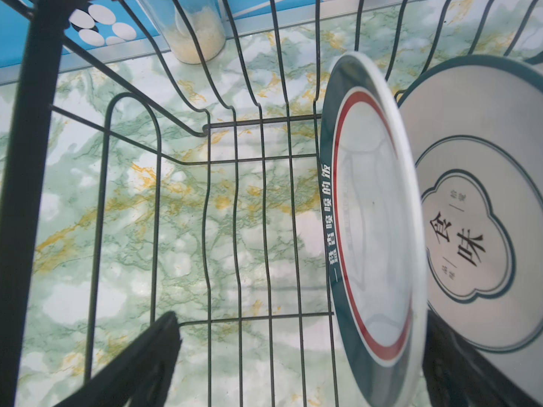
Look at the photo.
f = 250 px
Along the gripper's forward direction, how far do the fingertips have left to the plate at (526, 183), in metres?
around 0.037 m
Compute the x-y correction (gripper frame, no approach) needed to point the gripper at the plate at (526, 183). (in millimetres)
103 mm right, then 38 mm up
